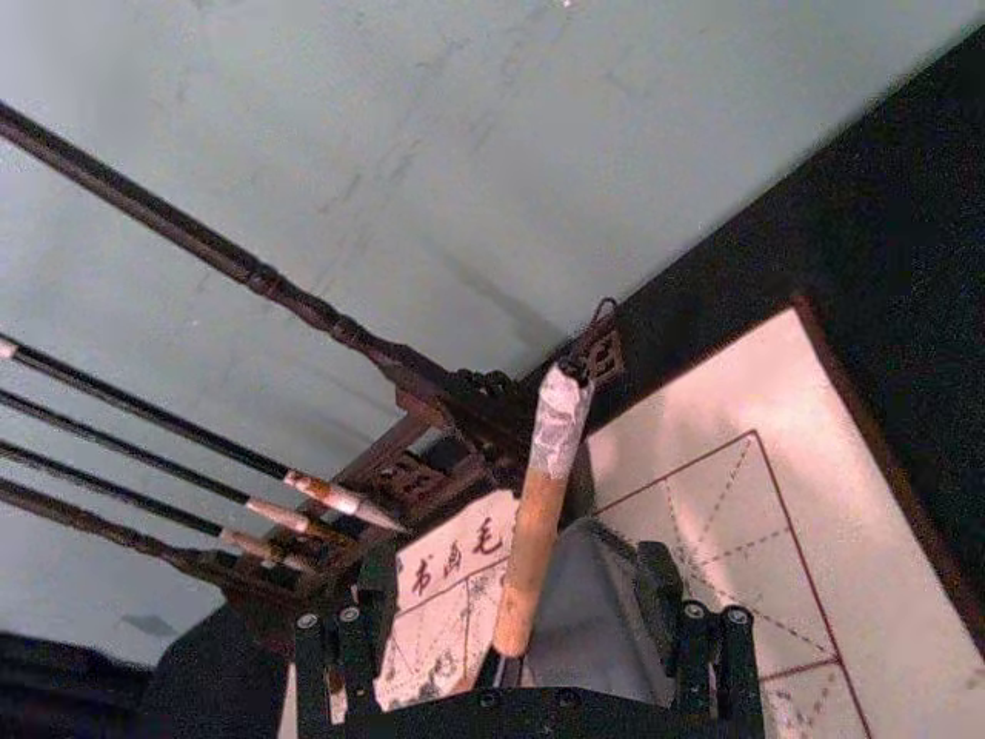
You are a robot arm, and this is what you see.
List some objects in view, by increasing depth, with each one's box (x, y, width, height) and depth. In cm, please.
gray plastic object: [525, 517, 149, 190], 21.3 cm
calligraphy practice sheet: [377, 309, 608, 430], 25.3 cm

